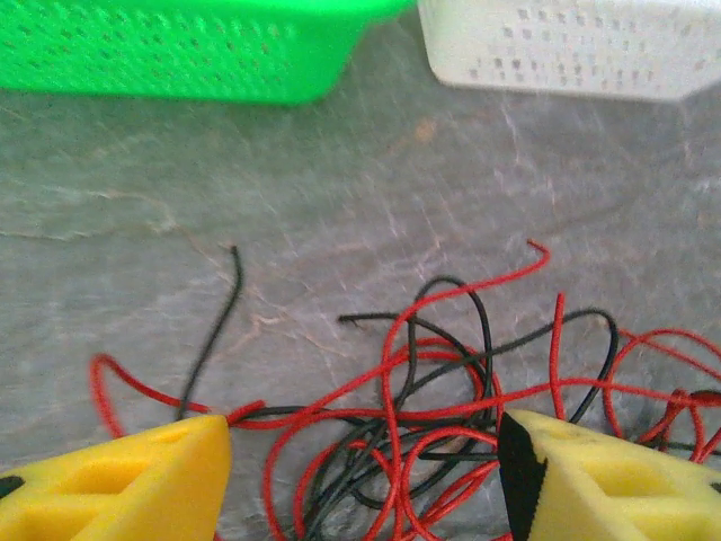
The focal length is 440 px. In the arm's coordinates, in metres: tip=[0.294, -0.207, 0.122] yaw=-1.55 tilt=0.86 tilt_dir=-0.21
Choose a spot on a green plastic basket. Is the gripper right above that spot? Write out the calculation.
Green plastic basket: pixel (272, 51)
Where the gripper would land: (301, 443)
Offset right in the image ≈ -0.026 m
Offset up in the image ≈ 0.162 m
Image right, in the arm's axes = (cos(yaw), sin(yaw)) = (cos(-1.55), sin(-1.55)) = (0.021, -1.000)
Image up, in the arm's axes = (-sin(yaw), cos(yaw)) = (1.000, 0.021)
Move = offset right · image right + offset up · image up = -0.026 · (0.021, -1.000) + 0.162 · (1.000, 0.021) = (0.161, 0.029) m
Target = tip + move = (0.294, -0.207) + (0.161, 0.029) = (0.455, -0.178) m
Distance to move = √(0.161² + 0.029²) = 0.164 m
Lined up (within 0.02 m)? 0.164 ≥ 0.02, so no
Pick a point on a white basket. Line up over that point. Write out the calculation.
White basket: pixel (639, 50)
Where the gripper would land: (301, 443)
Offset right in the image ≈ 0.170 m
Offset up in the image ≈ 0.199 m
Image right, in the arm's axes = (cos(yaw), sin(yaw)) = (cos(-1.55), sin(-1.55)) = (0.021, -1.000)
Image up, in the arm's axes = (-sin(yaw), cos(yaw)) = (1.000, 0.021)
Move = offset right · image right + offset up · image up = 0.170 · (0.021, -1.000) + 0.199 · (1.000, 0.021) = (0.203, -0.166) m
Target = tip + move = (0.294, -0.207) + (0.203, -0.166) = (0.497, -0.373) m
Distance to move = √(0.203² + (-0.166)²) = 0.262 m
Lined up before the move (within 0.02 m)? 0.262 ≥ 0.02, so no
